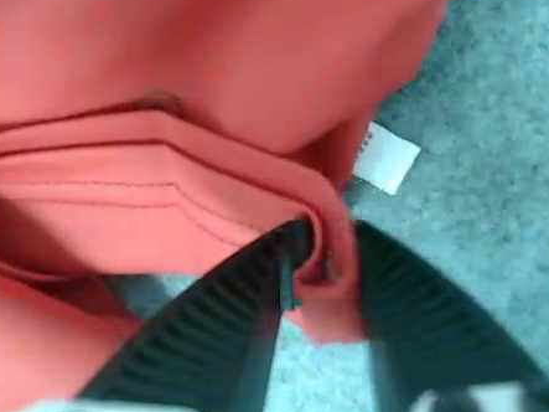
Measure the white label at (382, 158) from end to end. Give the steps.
Actual span ≈ 1.4 cm
Opposite edges: (369, 183), (396, 135)
Apparent span = sqrt((396 - 369)^2 + (183 - 135)^2) = 55 px
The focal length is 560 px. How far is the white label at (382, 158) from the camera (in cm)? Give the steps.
Depth = focal length * actual span / apparent span = 560 * 1.4 / 55 = 14.3 cm
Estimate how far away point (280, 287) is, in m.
0.116
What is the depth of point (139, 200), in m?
0.129
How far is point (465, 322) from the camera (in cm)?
9.5
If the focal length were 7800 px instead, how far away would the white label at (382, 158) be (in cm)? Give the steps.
Depth = focal length * actual span / apparent span = 7800 * 1.4 / 55 = 198.5 cm
